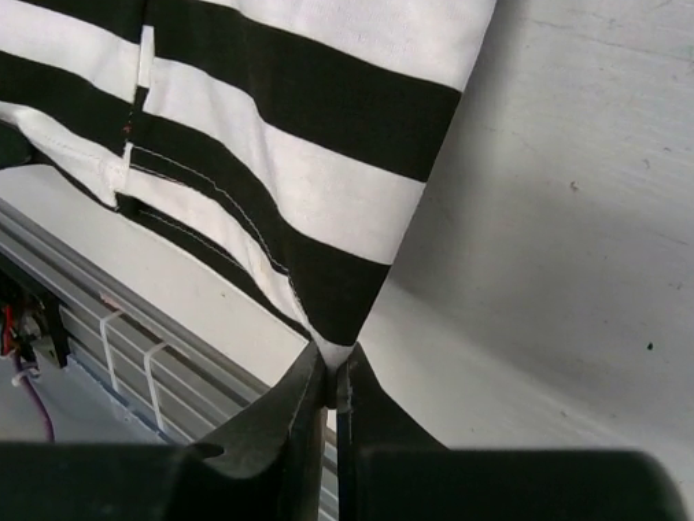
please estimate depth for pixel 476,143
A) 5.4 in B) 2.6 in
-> A) 5.4 in
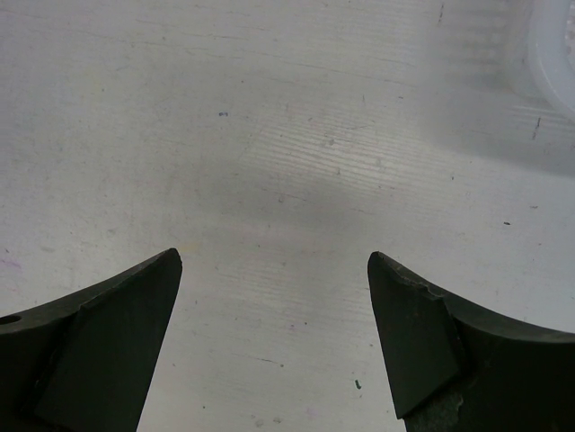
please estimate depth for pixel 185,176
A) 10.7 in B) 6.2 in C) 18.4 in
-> A) 10.7 in
